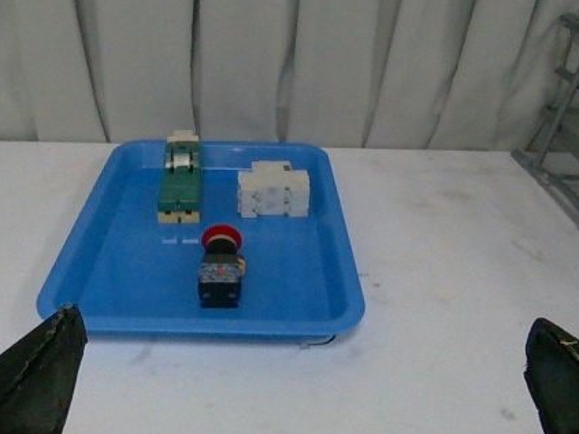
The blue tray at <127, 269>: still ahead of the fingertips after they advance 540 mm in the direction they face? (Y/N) N
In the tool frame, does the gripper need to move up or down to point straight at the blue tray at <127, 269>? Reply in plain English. It's down.
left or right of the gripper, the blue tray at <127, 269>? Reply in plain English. Looks like left.
